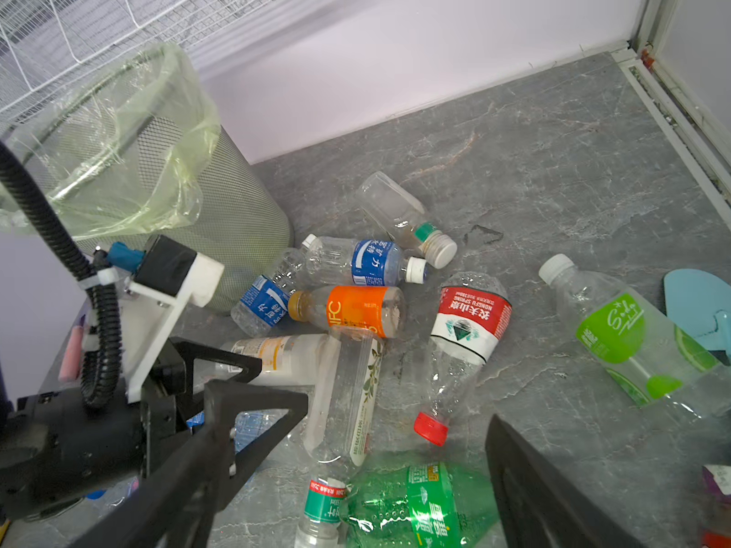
If a vertical line is drawn on the image halfway between the pale blue trowel and the green bottle at [428, 505], is the green bottle at [428, 505] to its left or right?

Left

To make the centring error on the pale blue trowel worse, should the camera be rotated left or right?

Left

If they were exactly equal in size, which would fill less of the frame: the white-capped bottle at [389, 204] or the pale blue trowel?

The white-capped bottle

